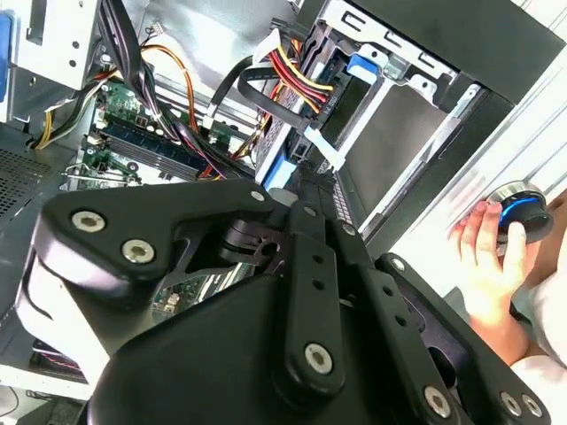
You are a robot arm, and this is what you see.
the round blue-lit knob at 522,208 distance from lens ... 41 centimeters
the spot at pixel 21,57/the spot at pixel 216,74 farther from lens ... the spot at pixel 216,74
sensor-to-spot at pixel 370,195 distance ... 30 centimeters
camera depth of the spot at pixel 446,331 ... 10 centimeters
